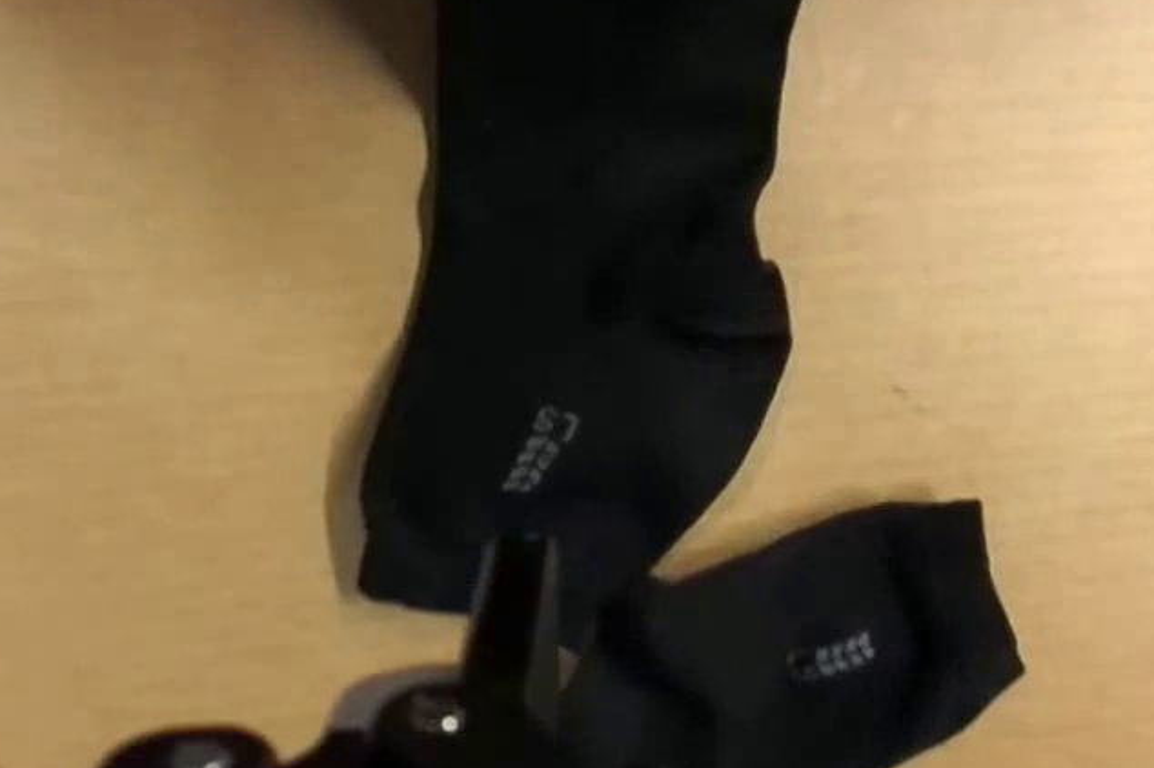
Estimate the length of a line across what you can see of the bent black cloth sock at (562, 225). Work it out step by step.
Actual size ≈ 7.7 cm
Edges: (436, 207), (758, 253)
Size in the image = √((758 − 436)² + (253 − 207)²) = 325 px
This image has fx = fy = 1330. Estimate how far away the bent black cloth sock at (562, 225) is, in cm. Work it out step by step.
Distance from the camera = focal length × actual size / size in the image = 1330 × 7.7 / 325 = 31.5 cm
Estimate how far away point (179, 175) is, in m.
0.304
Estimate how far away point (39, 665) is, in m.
0.325
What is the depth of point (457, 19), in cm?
29.1
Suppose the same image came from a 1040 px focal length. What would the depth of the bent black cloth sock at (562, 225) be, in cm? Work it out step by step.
Distance from the camera = focal length × actual size / size in the image = 1040 × 7.7 / 325 = 24.6 cm
